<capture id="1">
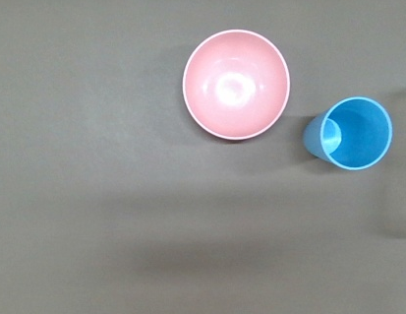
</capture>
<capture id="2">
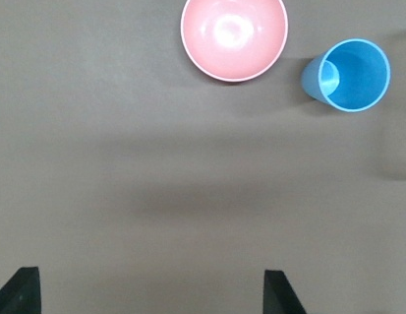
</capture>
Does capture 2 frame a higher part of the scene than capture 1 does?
no
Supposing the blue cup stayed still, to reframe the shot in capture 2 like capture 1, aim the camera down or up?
up
